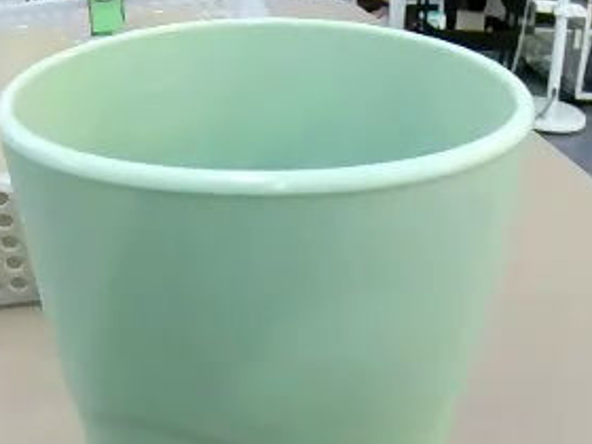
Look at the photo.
1. Need depth of the mint green cup located at (263, 400) from the camera.
Around 10.1 centimetres.
2. Need depth of point (557, 185) from the camera.
Around 48.3 centimetres.
3. Need depth of point (555, 426) from the camera.
Around 28.3 centimetres.
4. Need depth of point (170, 366) from the camera.
Around 10.0 centimetres.
5. Need depth of point (555, 385) from the camera.
Around 30.4 centimetres.
6. Need depth of point (47, 333) from the camera.
Around 32.9 centimetres.
7. How far is it from the mint green cup located at (263, 400) over to point (561, 326)?
Around 27.6 centimetres.
8. How far does the camera sit from point (216, 199)?
Around 8.5 centimetres.
